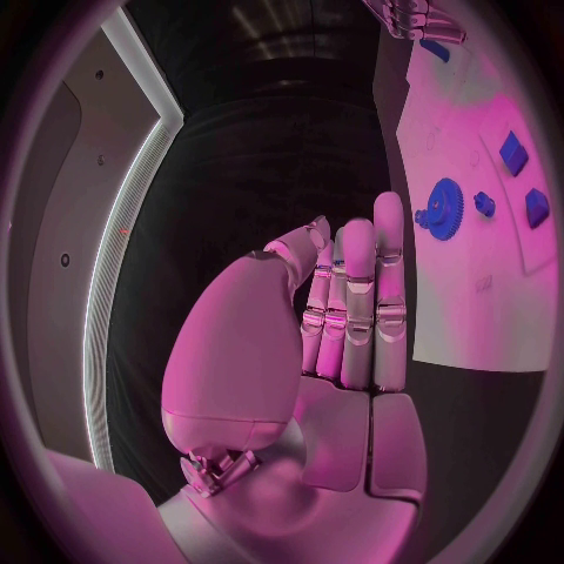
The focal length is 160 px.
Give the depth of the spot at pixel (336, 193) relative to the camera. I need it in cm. 67.8 centimeters from the camera.
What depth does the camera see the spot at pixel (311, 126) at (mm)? I'd say 786 millimeters.
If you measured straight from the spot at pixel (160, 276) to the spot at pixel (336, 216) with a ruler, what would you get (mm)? Roughly 998 millimeters.
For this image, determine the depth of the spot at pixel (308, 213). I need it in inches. Close to 26.9 inches.
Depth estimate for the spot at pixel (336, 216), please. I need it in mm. It's about 656 millimeters away.
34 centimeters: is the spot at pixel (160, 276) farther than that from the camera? yes
